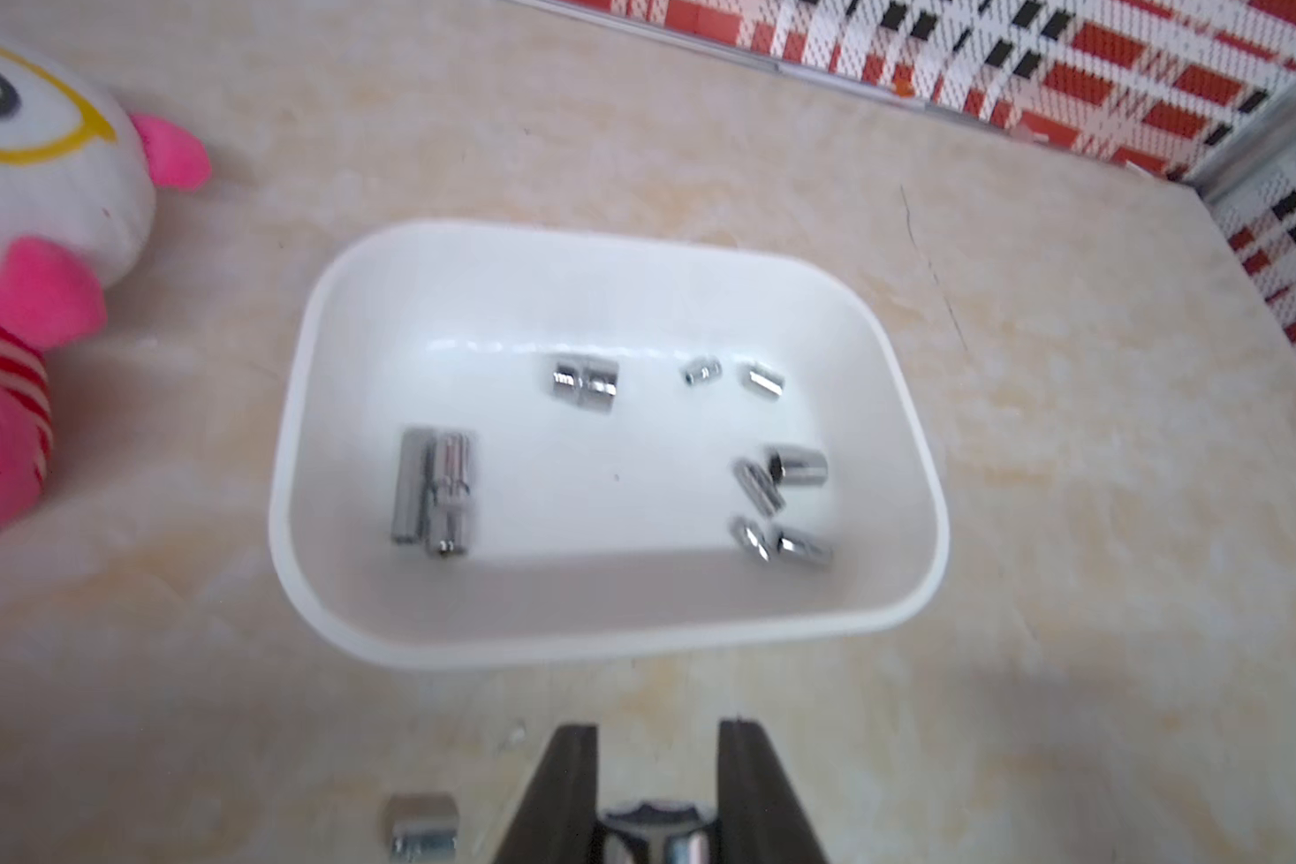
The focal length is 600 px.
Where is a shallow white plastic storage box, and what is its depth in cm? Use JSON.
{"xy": [606, 566], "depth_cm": 26.3}
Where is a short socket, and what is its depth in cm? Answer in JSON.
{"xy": [754, 478], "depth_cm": 29.4}
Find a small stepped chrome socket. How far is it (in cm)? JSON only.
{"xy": [765, 382], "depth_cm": 32.2}
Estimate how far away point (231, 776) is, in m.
0.20
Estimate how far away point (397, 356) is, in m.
0.27
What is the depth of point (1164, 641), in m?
0.33
